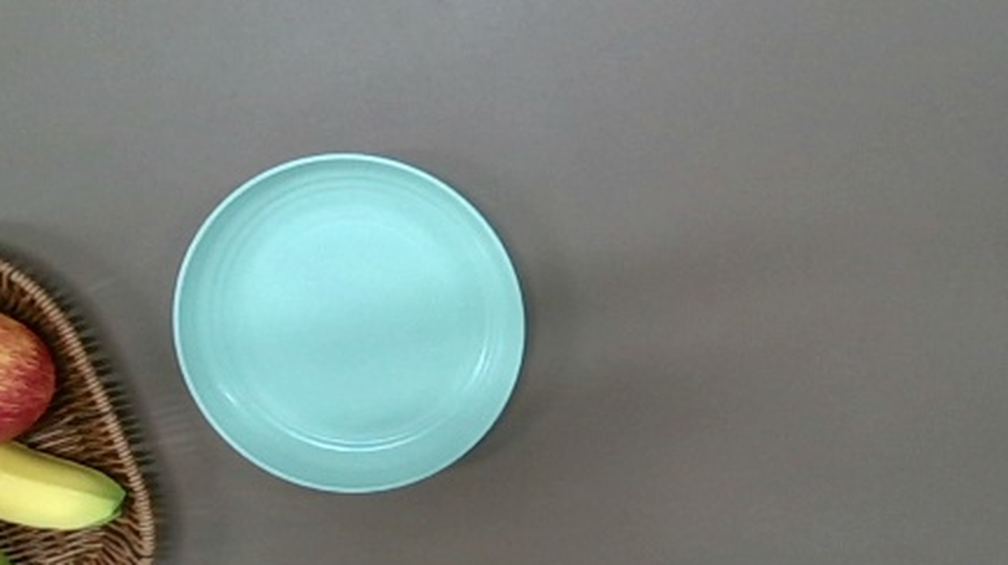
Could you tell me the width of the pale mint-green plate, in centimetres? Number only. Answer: 19.7
